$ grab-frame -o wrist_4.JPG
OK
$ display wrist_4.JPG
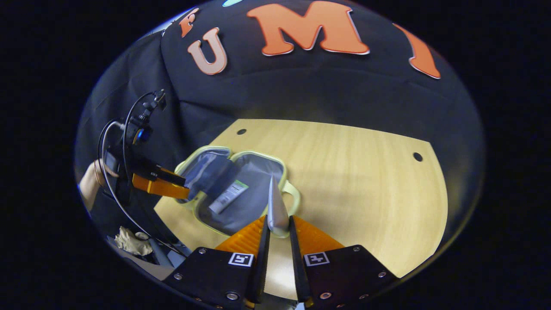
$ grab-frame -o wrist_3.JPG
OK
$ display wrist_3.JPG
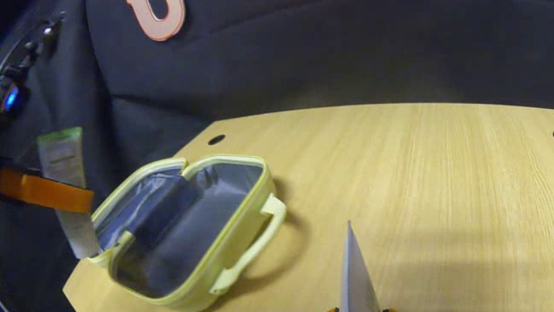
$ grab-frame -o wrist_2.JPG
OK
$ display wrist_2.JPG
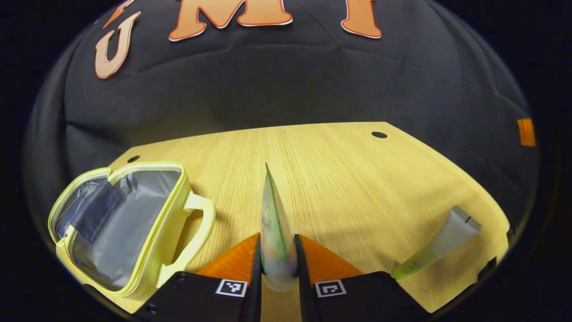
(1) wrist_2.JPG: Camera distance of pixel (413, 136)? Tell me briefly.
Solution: The distance from the camera to pixel (413, 136) is 666 millimeters.
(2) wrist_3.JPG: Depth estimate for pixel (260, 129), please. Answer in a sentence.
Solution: From where the picture was taken, pixel (260, 129) is about 701 millimeters away.
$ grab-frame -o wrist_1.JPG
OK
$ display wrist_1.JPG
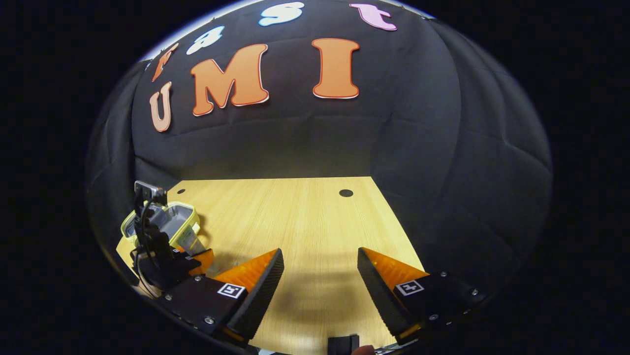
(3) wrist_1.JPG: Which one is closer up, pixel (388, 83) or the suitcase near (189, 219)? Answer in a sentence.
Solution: Checking pixel (388, 83) against the suitcase near (189, 219), the one with less depth is the suitcase near (189, 219).
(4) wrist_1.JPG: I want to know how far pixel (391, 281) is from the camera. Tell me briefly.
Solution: The photo places pixel (391, 281) at a depth of 78 millimeters.
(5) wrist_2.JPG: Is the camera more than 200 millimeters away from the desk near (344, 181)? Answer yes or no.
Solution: yes
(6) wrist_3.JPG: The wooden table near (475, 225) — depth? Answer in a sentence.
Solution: The photo places the wooden table near (475, 225) at a depth of 263 millimeters.
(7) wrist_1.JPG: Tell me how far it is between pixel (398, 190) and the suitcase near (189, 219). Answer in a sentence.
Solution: The Euclidean distance from pixel (398, 190) to the suitcase near (189, 219) measures 833 millimeters.
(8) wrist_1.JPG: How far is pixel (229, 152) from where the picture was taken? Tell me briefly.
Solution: Along the camera's viewing axis, pixel (229, 152) is 597 millimeters out.
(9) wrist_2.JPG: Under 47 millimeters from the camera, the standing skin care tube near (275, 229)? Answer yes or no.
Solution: no
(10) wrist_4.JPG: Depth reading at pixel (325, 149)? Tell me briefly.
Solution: Pixel (325, 149) is at a depth of 496 millimeters.
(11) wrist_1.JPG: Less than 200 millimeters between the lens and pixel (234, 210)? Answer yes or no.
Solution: no
